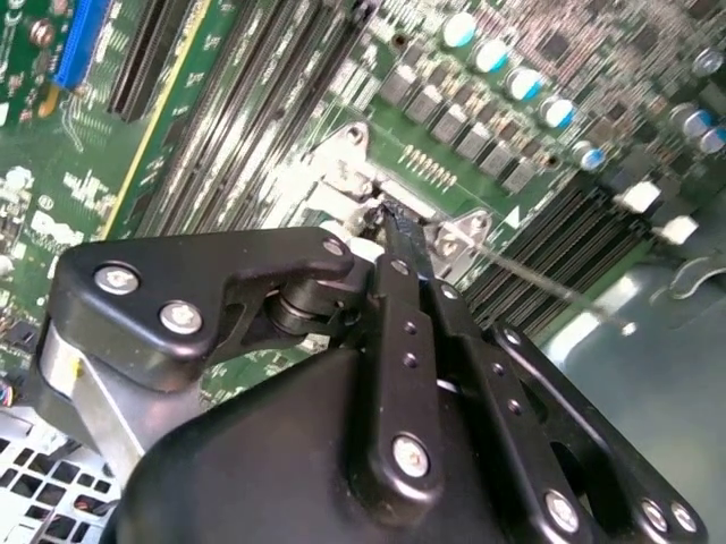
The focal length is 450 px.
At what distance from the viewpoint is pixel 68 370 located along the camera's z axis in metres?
0.074

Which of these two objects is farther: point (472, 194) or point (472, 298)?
point (472, 298)

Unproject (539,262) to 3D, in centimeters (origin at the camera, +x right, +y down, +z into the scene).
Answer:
(7.0, -0.2, 17.6)

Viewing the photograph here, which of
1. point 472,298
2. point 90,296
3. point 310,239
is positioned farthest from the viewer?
point 472,298

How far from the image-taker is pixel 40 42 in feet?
0.388

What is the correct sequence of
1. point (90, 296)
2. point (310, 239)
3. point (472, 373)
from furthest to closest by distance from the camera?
point (310, 239)
point (472, 373)
point (90, 296)

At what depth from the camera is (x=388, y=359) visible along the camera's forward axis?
3.25 inches

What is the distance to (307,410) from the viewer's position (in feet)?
0.241

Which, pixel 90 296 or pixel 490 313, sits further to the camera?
pixel 490 313

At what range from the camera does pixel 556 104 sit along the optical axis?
0.460 feet

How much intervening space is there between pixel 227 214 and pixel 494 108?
0.334ft

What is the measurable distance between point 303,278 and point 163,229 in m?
0.091

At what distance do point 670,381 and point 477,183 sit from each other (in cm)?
9.2

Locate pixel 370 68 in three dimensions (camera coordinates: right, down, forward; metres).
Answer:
(0.003, -0.064, 0.144)

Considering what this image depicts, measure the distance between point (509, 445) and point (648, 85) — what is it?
5.16 inches

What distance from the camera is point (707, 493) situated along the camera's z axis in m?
0.122

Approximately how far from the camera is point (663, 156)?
155 mm

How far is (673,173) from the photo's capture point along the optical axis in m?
0.159

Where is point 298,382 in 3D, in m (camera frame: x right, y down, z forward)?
(-0.011, 0.020, 0.078)

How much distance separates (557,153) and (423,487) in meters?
0.132

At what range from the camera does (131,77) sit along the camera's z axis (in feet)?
0.453

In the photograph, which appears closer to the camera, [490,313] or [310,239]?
[310,239]
